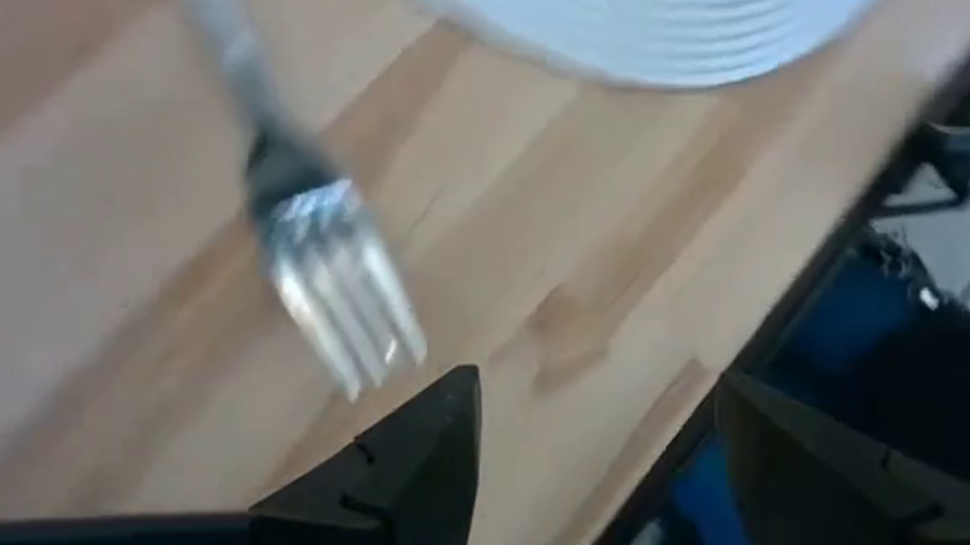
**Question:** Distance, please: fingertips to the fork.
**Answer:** 11.7 centimeters

